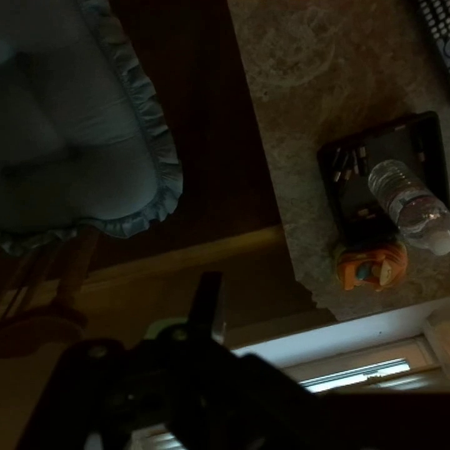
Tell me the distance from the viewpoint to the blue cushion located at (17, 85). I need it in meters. 0.711 m
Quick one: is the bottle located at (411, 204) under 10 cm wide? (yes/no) Yes
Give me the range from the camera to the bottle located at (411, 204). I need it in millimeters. 572 mm
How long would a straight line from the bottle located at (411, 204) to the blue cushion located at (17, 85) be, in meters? 0.613 m
